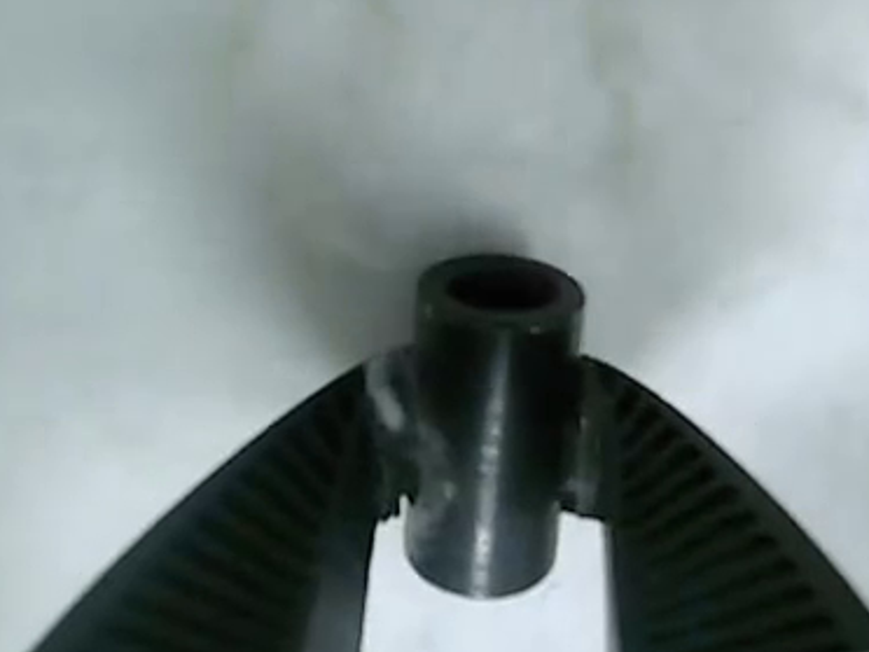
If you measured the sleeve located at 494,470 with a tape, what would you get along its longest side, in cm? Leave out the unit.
4.1
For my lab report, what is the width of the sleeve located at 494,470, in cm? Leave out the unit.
2.3
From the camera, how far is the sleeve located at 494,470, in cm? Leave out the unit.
11.8
